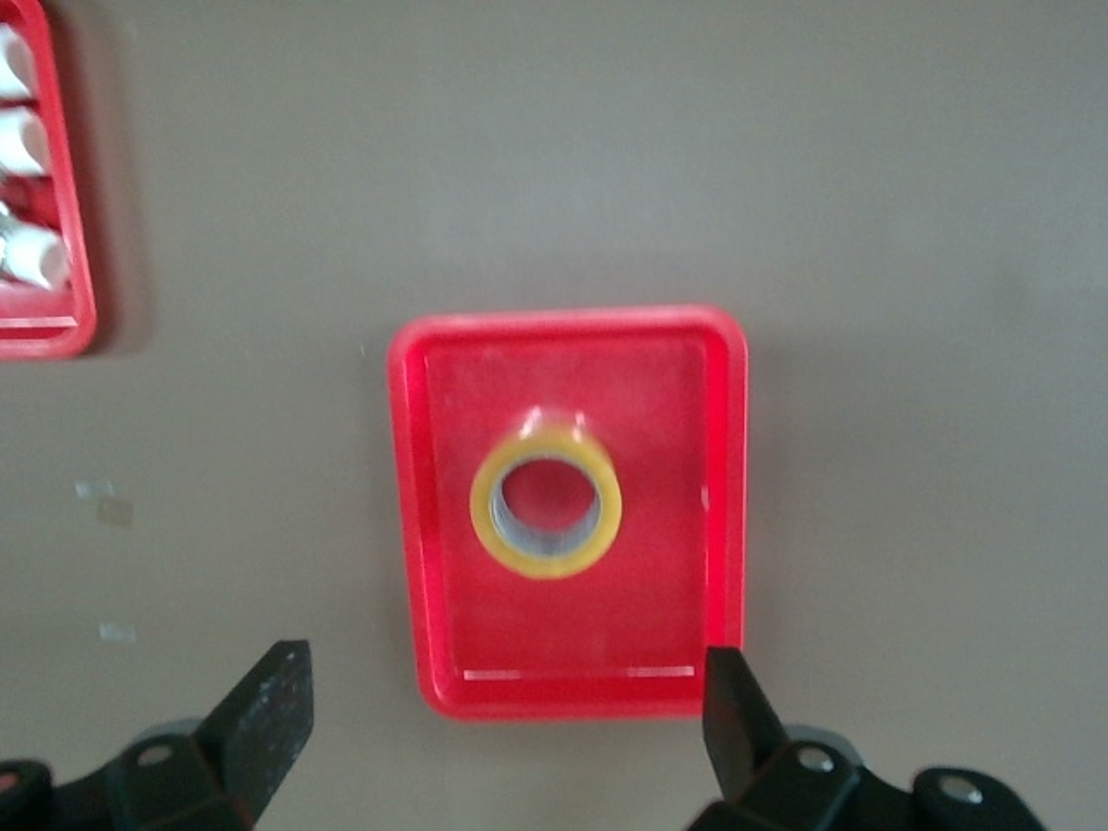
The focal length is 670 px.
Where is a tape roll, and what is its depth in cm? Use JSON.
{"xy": [537, 553], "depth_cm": 50.9}
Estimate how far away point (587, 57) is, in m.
0.477
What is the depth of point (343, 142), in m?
0.495
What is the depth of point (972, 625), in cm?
55.5
